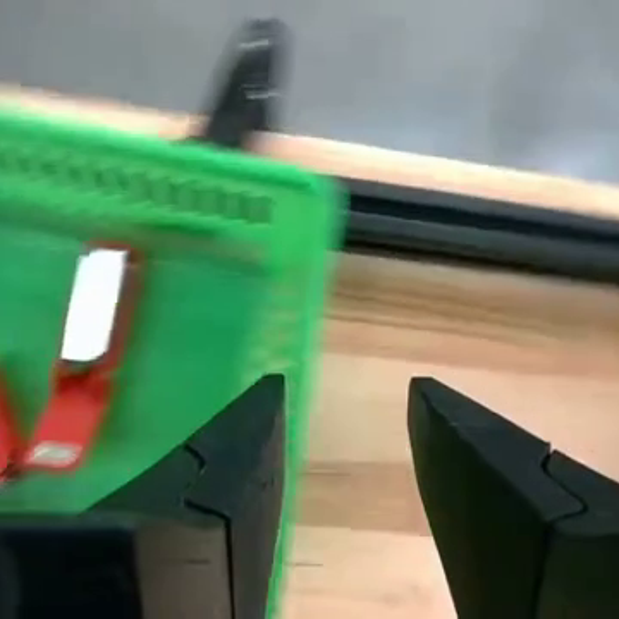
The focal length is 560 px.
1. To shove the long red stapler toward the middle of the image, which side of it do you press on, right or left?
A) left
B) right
A
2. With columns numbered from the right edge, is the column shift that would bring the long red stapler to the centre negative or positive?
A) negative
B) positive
A
